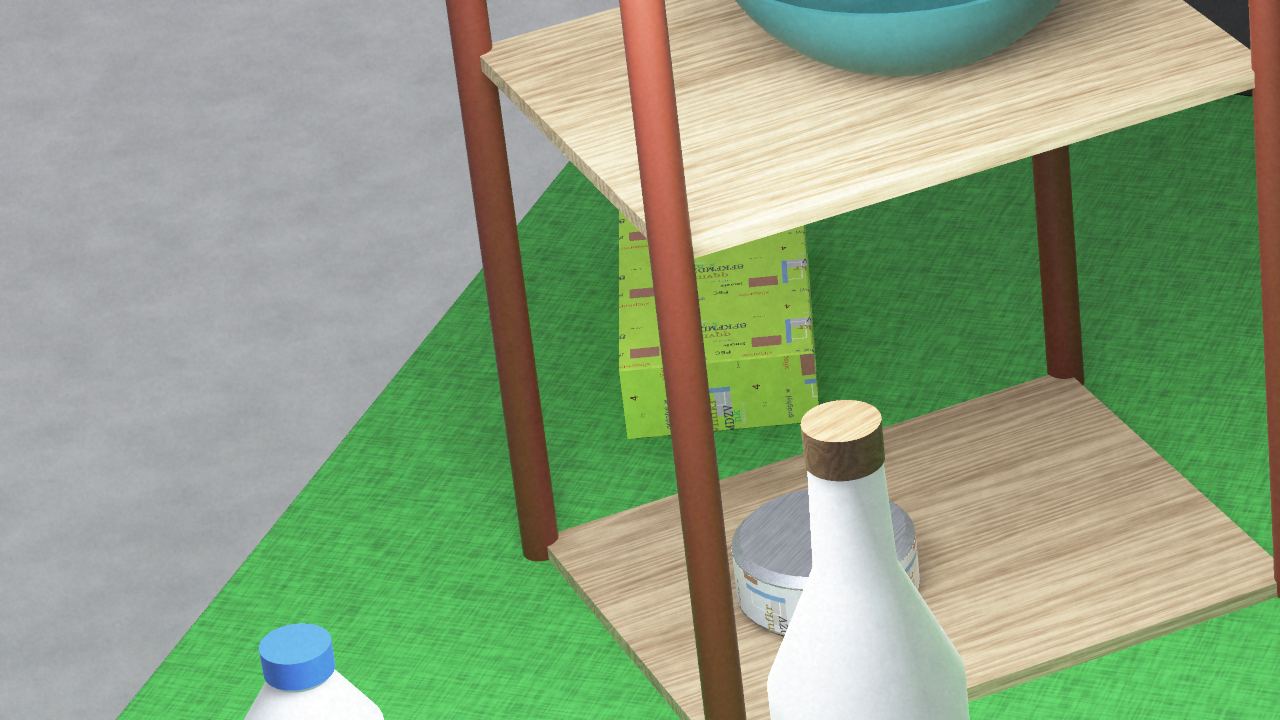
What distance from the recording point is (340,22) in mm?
4292

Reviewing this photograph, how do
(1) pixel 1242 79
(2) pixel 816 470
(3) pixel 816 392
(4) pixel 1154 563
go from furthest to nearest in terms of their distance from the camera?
(3) pixel 816 392 → (4) pixel 1154 563 → (1) pixel 1242 79 → (2) pixel 816 470

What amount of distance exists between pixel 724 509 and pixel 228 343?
160.3 cm

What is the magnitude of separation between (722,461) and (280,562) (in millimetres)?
223

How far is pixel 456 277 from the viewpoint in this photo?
3848 mm

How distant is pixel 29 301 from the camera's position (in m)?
3.890

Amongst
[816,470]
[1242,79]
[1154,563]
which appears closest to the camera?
[816,470]

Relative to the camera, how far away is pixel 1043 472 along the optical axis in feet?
7.332

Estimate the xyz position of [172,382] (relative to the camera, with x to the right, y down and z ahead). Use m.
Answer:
(-0.376, 0.018, 3.746)

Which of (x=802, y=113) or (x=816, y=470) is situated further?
(x=802, y=113)

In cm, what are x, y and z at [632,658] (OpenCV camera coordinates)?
(-0.3, 13.7, 214.4)

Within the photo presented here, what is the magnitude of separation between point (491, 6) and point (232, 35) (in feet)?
0.787

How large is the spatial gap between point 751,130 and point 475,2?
15.6 cm

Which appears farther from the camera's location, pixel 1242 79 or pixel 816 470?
pixel 1242 79

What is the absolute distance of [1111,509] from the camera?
2.200 meters

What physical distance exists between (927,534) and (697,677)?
151 mm

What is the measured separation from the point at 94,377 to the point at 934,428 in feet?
5.241

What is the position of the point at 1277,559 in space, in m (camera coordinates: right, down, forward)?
(0.290, 0.091, 2.124)

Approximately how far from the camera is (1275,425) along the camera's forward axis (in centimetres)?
208.6

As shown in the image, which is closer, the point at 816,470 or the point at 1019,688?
the point at 816,470

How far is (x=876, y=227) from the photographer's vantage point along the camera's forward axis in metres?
2.478

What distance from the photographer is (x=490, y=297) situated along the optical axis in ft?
7.083

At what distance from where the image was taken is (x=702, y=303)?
2.344 m
